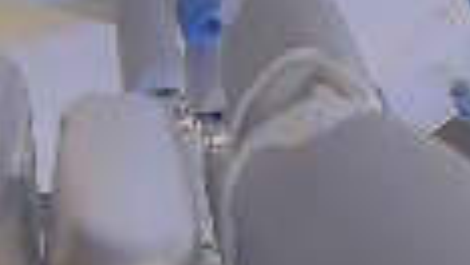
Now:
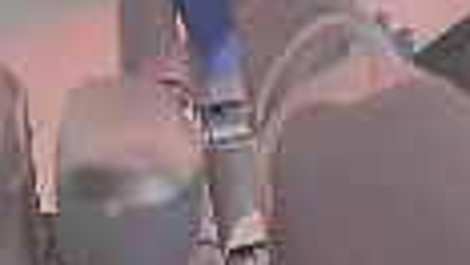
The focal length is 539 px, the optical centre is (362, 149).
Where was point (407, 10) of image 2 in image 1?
out of view
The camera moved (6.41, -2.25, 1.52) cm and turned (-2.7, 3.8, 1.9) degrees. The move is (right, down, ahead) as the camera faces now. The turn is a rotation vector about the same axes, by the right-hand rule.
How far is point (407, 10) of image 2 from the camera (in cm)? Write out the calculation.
Match in image 1: out of view, so can't triangulate
Estimated depth ~ 29.0 cm
